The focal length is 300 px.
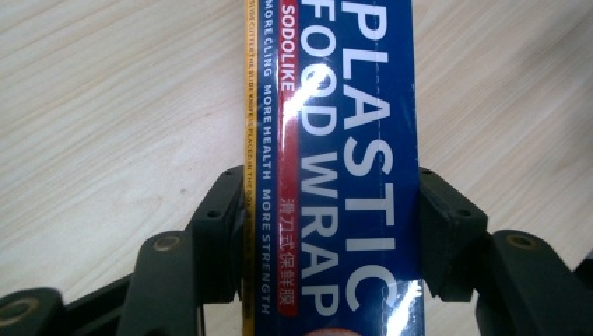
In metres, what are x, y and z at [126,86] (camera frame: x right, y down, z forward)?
(-0.107, -0.051, 0.189)

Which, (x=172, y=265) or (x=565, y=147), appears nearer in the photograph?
(x=172, y=265)

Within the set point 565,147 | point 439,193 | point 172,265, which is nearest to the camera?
point 172,265

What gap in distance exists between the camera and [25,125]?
6.96 inches

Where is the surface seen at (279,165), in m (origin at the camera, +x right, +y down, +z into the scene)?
(-0.005, -0.001, 0.082)

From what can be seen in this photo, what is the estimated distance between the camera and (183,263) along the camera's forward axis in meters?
0.061

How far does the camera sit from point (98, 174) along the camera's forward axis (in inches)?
7.19

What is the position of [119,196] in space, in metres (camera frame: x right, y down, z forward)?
(-0.108, 0.017, 0.184)

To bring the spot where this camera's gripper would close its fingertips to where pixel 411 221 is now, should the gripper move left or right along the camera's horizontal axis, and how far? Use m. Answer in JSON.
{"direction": "right", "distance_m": 0.023}

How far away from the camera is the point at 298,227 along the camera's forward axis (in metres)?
0.080

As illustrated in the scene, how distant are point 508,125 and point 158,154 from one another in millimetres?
261

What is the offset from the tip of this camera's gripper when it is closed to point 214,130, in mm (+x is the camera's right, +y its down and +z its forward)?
(-63, -32, 84)

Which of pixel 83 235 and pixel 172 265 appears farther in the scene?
pixel 83 235

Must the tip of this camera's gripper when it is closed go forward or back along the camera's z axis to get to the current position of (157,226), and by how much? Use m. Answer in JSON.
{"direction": "forward", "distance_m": 0.074}

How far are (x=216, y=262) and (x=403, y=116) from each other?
66mm

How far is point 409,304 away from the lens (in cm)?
8.2

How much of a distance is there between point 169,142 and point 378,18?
14.7 cm

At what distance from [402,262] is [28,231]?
0.204 meters

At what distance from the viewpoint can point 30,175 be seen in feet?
0.576

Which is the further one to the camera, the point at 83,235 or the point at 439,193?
the point at 83,235

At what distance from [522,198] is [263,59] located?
0.247 metres

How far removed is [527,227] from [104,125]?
12.39 inches

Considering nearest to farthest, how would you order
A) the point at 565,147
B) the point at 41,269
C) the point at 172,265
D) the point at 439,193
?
the point at 172,265
the point at 439,193
the point at 41,269
the point at 565,147

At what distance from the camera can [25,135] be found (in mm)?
176

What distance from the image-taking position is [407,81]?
0.303ft

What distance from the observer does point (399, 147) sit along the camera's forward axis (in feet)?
0.291

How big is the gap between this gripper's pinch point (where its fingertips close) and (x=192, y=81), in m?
0.130
